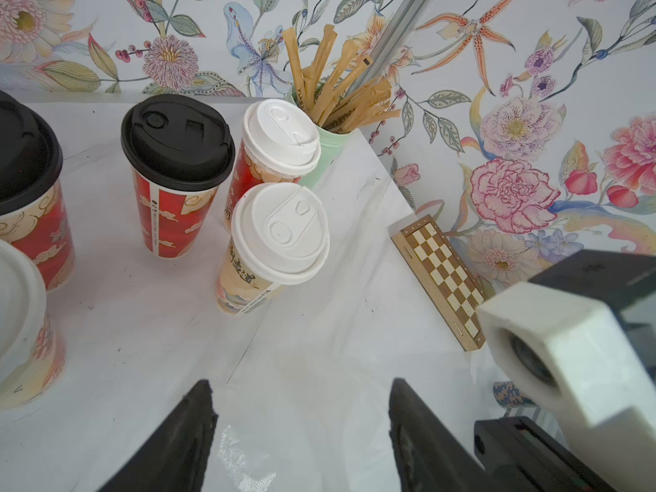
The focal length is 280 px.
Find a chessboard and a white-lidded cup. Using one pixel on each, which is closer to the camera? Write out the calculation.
Chessboard: pixel (433, 259), depth ≈ 54.8 cm
White-lidded cup: pixel (279, 244), depth ≈ 21.6 cm
Depths: 21.6 < 54.8
Closer: white-lidded cup
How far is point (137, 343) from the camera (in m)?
0.297
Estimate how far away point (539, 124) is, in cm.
49.8
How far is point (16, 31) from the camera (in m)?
0.338
